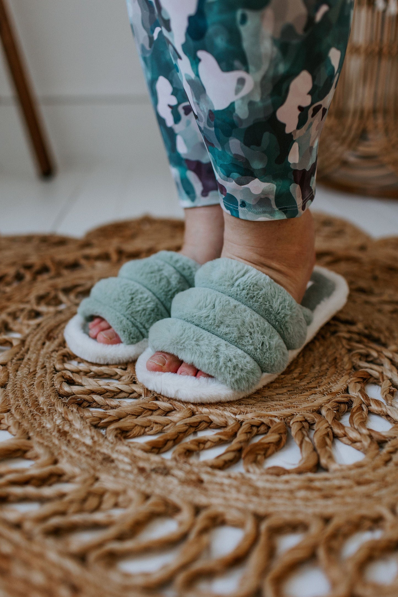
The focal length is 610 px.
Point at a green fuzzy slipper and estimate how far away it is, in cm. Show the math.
Location: (238, 330)
Endpoints: (138, 375), (345, 282)
Apparent size = sqrt((345 - 138)^2 + (375 - 282)^2) = 227 px
Real size: about 23.0 cm
Depth = focal length * real size / apparent size = 610 * 23.0 / 227 = 61.8 cm
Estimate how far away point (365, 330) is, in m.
0.720
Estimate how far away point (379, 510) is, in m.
0.485
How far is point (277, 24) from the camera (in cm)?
51.8
